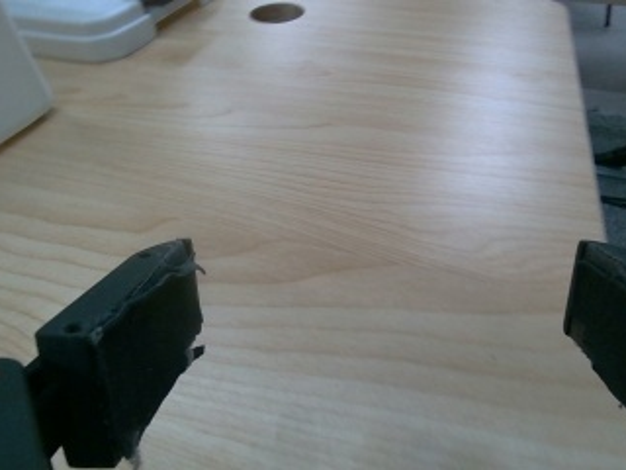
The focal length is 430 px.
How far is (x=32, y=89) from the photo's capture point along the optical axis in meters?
0.276

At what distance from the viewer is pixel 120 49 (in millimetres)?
347

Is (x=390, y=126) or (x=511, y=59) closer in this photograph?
(x=390, y=126)

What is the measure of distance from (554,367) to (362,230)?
9.4 cm

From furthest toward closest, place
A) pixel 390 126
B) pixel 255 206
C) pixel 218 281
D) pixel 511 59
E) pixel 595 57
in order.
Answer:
pixel 595 57 > pixel 511 59 > pixel 390 126 > pixel 255 206 > pixel 218 281

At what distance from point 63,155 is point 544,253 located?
0.870ft

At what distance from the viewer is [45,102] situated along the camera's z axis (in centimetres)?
28.6

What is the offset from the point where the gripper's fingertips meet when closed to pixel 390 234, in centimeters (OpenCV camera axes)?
(1.7, -0.7, 8.0)

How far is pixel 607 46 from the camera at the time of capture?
5.406 ft

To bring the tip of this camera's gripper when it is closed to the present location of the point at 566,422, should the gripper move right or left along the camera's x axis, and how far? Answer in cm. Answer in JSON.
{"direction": "right", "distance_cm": 6.2}

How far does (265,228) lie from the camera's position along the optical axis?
202 millimetres

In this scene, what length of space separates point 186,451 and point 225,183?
132mm

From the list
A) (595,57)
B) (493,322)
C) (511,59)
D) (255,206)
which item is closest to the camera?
(493,322)

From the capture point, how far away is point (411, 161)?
0.742ft

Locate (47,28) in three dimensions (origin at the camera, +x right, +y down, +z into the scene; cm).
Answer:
(-20.7, -16.2, 34.9)

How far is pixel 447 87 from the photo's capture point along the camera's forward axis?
280 mm

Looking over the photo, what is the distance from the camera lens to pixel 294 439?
0.134 m

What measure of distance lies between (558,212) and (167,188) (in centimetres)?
19.5

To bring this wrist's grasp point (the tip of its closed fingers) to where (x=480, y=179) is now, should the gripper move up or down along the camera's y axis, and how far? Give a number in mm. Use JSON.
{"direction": "up", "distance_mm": 35}

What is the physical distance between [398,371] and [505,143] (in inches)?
5.95

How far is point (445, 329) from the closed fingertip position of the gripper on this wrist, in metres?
0.061

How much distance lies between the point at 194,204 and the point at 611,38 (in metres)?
2.145

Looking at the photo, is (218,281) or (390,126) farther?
(390,126)

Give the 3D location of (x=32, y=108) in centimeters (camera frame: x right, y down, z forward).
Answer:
(-17.4, -7.9, 27.9)

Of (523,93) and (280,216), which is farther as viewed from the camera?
(523,93)

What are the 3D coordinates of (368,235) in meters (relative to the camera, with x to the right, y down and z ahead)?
(0.026, 0.000, 0.192)

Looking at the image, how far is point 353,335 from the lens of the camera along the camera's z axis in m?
0.157
